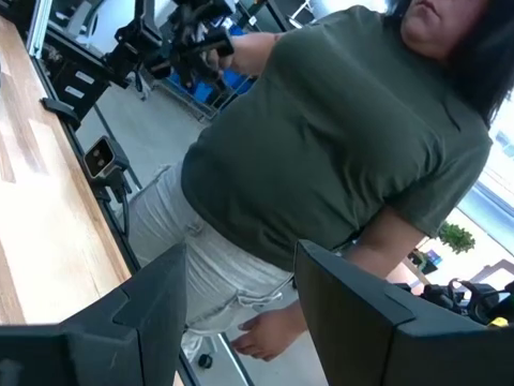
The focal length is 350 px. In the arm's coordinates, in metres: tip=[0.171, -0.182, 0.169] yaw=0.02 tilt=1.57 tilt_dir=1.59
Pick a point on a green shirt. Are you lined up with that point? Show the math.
Green shirt: at (350, 135)
Spot straight below the gripper: below the picture
Gap right in the picture: about 0.156 m
Gap up in the picture: about 0.387 m
Picture right, in the arm's axes = (cos(yaw), sin(yaw)) = (cos(0.02), sin(0.02)) = (1.000, 0.020)
Picture up, in the arm's axes = (-sin(yaw), cos(yaw)) = (-0.020, 1.000)
Move = gap right * picture right + gap up * picture up = 0.156 * (1.000, 0.020) + 0.387 * (-0.020, 1.000) = (0.148, 0.390) m
Goal = tip + move = (0.171, -0.182) + (0.148, 0.390) = (0.319, 0.208) m
Length of the move = sqrt(0.148^2 + 0.390^2) = 0.417 m
Lined up (within 0.02 m)? 0.417 >= 0.02, so no
